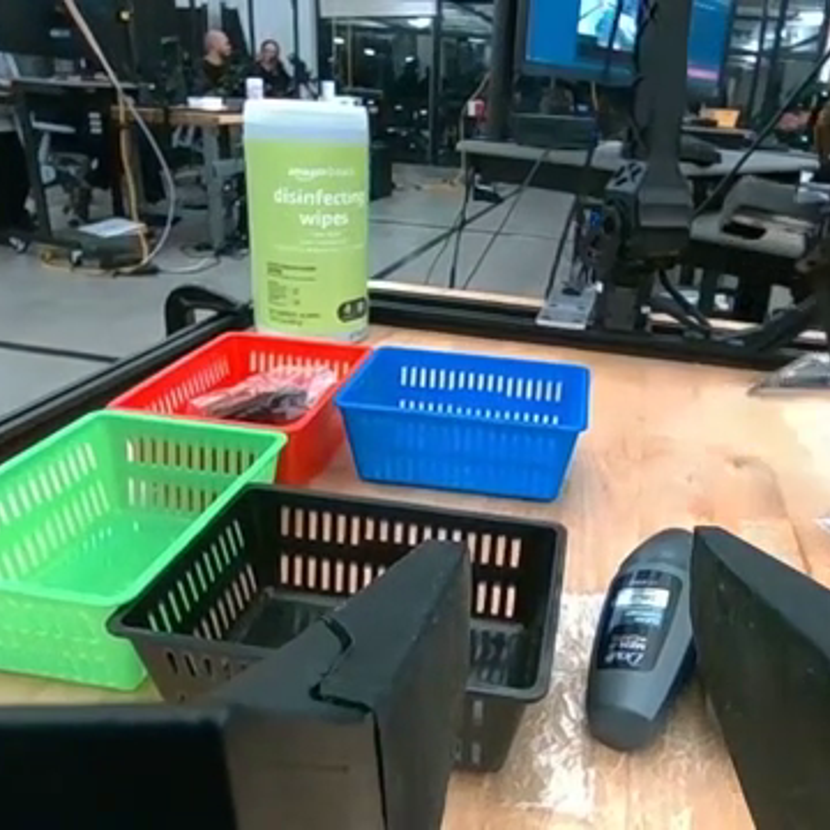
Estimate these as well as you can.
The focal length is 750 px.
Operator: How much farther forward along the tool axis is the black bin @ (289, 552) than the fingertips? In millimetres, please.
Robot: 225 mm.
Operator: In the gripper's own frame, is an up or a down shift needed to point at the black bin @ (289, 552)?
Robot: Down.
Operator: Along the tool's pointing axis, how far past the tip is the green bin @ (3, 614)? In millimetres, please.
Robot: 145 mm.
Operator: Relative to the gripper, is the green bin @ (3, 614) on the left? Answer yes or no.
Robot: Yes.
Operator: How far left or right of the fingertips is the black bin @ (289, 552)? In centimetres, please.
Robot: 11.9 cm to the left.
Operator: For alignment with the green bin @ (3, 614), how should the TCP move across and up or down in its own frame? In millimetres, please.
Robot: 205 mm to the left, 111 mm down.
